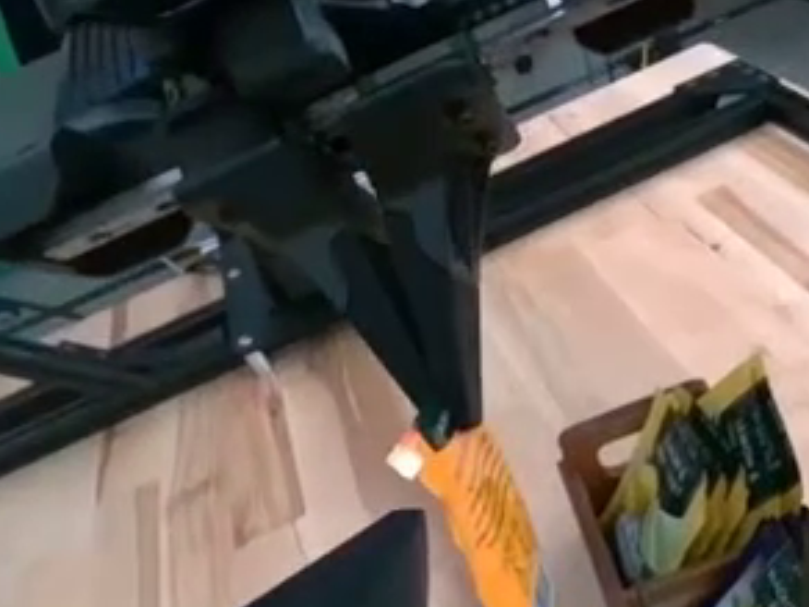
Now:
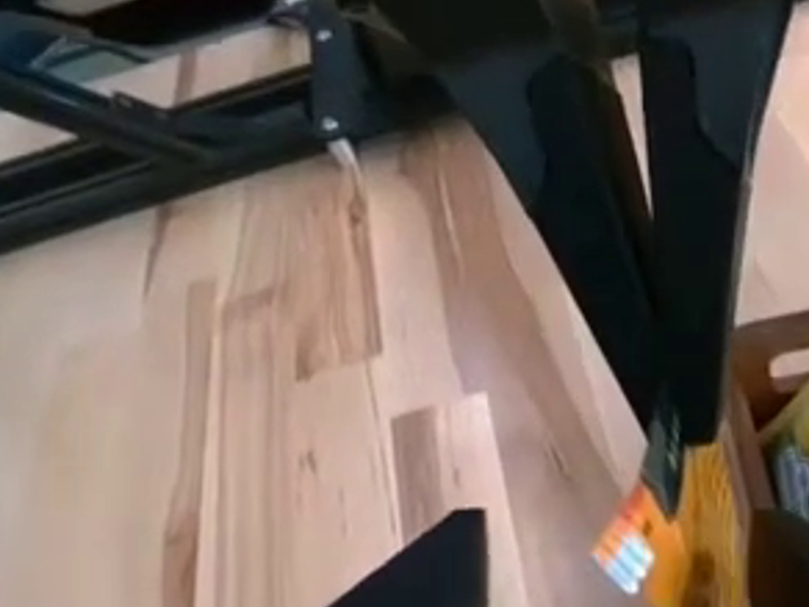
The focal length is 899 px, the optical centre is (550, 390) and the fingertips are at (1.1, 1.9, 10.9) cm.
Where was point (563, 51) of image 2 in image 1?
[345, 226]
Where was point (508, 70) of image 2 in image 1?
[318, 240]
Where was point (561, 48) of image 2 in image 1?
[343, 225]
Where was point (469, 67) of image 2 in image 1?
[296, 241]
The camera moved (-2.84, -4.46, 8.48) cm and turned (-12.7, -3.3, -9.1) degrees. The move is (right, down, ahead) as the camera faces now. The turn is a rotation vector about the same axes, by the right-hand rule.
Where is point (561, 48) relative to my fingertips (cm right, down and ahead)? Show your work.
Match in image 1: (343, 225)
Lens distortion: small
Without the rotation = (343, 225) rotated by (12.7, 3.3, 9.1) degrees = (431, -19)
Disparity in x = 431 - 561 = -130 px
Pixels from centre = 431 - 550 = -119 px
Depth = (focal length * move right - pixels from centre * move ahead) / disparity = (899 * (-2.84) - (-119) * 8.48) / (-130) = (-2553.16 - (-1009.12)) / (-130) = -1544.04 / (-130) = 11.9 cm
Right of the camera = (x - centre x) * depth / focal length = (561 - 550) * 11.9 / 899 = 0.1 cm
Down from the camera = (y - centre y) * depth / focal length = (48 - 390) * 11.9 / 899 = -4.5 cm
From the fingertips = (right, down, depth) - fingertips = (0.1, -4.5, 11.9) - (1.1, 1.9, 10.9) = (-1.0, -6.4, 1.0) cm
Would the fingertips close on that exact spot? no
